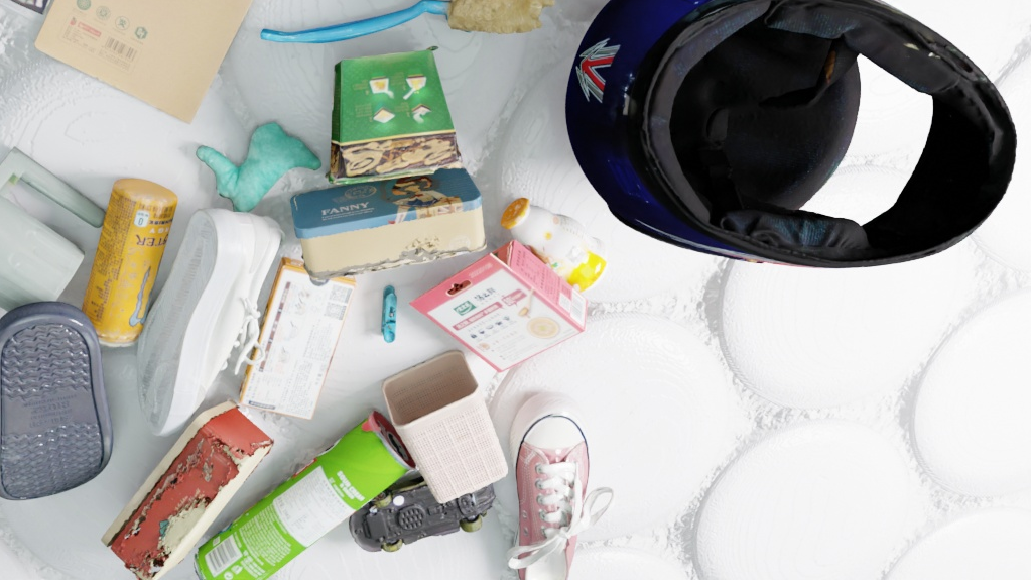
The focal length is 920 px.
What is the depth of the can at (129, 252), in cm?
83.3
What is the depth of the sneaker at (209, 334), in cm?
85.6
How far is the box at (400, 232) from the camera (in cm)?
84.2
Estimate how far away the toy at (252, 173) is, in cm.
83.9
